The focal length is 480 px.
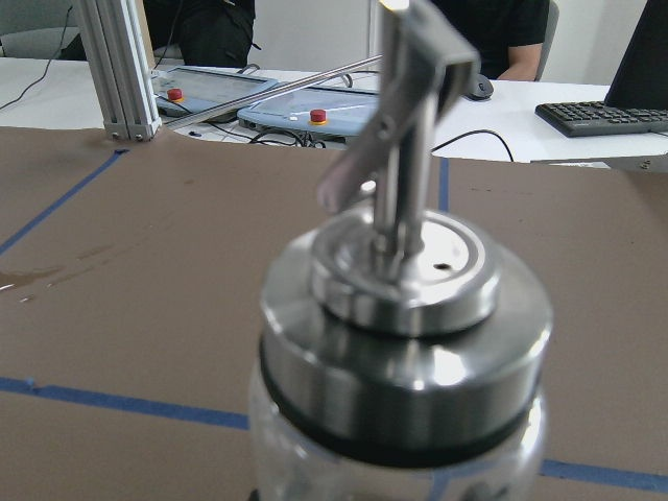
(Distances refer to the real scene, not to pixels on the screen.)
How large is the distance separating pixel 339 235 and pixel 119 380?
22.6 centimetres

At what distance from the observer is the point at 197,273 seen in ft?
1.353

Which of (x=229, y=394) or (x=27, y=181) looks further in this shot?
(x=27, y=181)

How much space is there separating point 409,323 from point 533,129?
0.902m

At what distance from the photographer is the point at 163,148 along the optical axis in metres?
0.616

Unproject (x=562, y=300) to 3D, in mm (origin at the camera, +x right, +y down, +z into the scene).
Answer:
(181, 41, 386)

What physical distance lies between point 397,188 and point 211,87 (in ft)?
3.303

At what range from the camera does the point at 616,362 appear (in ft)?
1.092

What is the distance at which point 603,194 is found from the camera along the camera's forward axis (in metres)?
0.525

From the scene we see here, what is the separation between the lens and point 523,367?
153mm

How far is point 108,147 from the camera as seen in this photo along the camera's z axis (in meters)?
0.618

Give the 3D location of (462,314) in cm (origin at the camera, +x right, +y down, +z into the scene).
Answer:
(3.9, 2.0, 14.9)

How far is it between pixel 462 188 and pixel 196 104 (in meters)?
0.637

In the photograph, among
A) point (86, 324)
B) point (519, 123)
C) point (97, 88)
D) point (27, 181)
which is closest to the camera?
point (86, 324)

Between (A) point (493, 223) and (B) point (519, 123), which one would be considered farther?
(B) point (519, 123)

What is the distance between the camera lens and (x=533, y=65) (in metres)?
1.409

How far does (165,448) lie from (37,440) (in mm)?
77

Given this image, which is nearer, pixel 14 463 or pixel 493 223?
pixel 14 463

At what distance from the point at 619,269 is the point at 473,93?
751 mm

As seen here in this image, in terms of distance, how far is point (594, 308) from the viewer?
1.241ft

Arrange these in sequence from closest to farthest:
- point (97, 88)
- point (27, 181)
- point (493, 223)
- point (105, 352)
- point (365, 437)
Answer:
point (365, 437) < point (105, 352) < point (493, 223) < point (27, 181) < point (97, 88)

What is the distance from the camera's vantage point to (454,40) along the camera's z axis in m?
0.130

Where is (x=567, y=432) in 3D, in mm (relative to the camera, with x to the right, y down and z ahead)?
(139, 110, 289)
